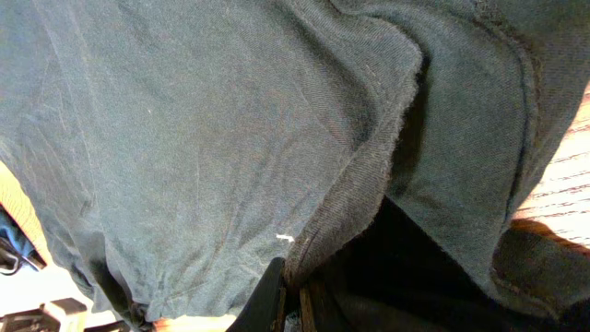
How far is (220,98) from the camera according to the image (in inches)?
5.67

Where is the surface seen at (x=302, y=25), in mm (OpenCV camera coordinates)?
(4, -49, 105)

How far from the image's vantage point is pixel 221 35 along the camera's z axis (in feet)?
0.41

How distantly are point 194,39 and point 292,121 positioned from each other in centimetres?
6.0

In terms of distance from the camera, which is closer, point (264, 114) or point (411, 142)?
point (411, 142)

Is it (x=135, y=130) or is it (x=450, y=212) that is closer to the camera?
(x=450, y=212)

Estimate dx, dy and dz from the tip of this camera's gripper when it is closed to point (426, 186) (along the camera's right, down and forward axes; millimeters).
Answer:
(45, -28, 4)

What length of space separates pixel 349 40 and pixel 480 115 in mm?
46

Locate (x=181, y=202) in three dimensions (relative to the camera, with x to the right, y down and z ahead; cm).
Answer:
(-7.3, 2.5, 19.7)

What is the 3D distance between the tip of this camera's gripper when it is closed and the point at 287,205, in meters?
0.05

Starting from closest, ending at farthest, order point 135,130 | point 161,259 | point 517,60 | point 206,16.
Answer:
point 517,60, point 206,16, point 135,130, point 161,259

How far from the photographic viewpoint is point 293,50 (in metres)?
0.11

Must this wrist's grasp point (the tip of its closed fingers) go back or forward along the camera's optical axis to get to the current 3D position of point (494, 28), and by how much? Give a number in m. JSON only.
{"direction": "back", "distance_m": 0.018}

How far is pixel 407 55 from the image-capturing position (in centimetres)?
8.7

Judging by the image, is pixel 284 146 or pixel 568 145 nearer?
pixel 568 145

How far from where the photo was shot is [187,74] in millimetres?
149

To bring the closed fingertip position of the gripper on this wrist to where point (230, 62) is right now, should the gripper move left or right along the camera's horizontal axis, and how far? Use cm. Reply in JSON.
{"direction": "left", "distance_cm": 2.7}

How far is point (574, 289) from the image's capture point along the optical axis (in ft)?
0.31

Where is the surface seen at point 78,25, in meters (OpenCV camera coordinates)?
(-0.126, -0.082, 0.175)

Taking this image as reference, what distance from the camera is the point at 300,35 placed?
106mm

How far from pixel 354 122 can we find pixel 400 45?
0.100 feet

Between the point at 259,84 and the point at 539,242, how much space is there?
0.12m

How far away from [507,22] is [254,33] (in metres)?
0.08

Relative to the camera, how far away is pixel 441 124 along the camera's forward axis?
92 millimetres

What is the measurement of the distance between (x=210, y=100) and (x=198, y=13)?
39mm

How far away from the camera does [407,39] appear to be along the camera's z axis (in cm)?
8.5

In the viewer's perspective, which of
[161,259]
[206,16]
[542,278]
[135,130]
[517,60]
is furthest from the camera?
[161,259]
